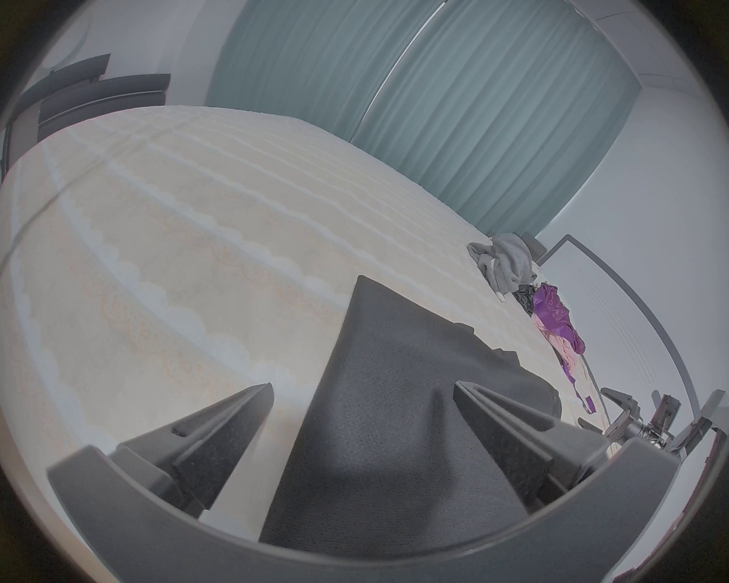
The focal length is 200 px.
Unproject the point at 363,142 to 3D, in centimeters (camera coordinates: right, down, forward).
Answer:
(0.0, -109.2, 123.6)

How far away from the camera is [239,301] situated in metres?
0.109

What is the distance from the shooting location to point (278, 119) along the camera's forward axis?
64.6 cm

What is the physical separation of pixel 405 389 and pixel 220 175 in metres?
0.289

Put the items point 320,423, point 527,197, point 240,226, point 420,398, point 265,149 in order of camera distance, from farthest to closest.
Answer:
1. point 527,197
2. point 265,149
3. point 240,226
4. point 420,398
5. point 320,423

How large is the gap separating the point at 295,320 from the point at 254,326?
2.7cm

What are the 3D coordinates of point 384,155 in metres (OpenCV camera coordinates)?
(0.150, -1.000, 1.267)

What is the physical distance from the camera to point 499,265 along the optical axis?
0.397 metres

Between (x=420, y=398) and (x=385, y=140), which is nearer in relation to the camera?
(x=420, y=398)

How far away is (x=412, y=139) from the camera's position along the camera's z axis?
1.154 m

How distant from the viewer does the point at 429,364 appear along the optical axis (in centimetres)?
12.8

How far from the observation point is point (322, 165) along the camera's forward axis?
38.1 cm

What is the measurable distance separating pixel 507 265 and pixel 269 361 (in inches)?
18.91

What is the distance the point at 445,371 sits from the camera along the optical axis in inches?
5.15

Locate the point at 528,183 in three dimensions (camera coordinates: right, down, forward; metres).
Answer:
(1.253, -0.826, 1.101)

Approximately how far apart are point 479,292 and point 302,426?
353 mm

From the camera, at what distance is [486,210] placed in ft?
4.391

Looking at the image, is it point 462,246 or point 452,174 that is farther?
point 452,174

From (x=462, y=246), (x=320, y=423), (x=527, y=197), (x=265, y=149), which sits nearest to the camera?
(x=320, y=423)

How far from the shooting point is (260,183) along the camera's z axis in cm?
21.0

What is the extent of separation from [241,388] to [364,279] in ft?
0.393
